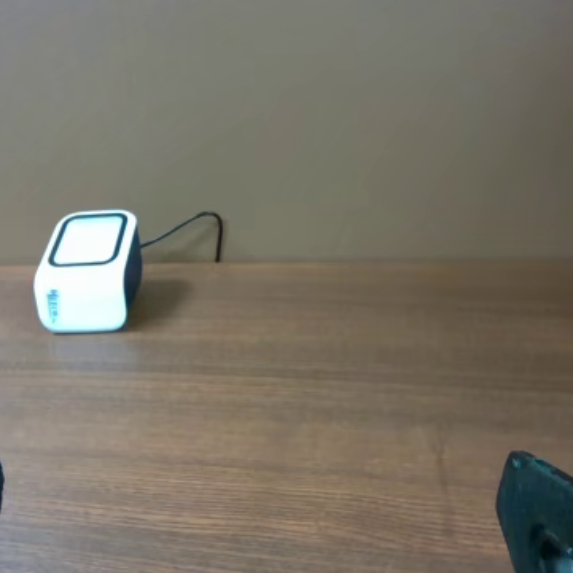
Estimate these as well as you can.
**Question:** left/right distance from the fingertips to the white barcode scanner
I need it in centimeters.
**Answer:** 15.5 left

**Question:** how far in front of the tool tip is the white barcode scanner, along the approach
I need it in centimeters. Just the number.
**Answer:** 38.1

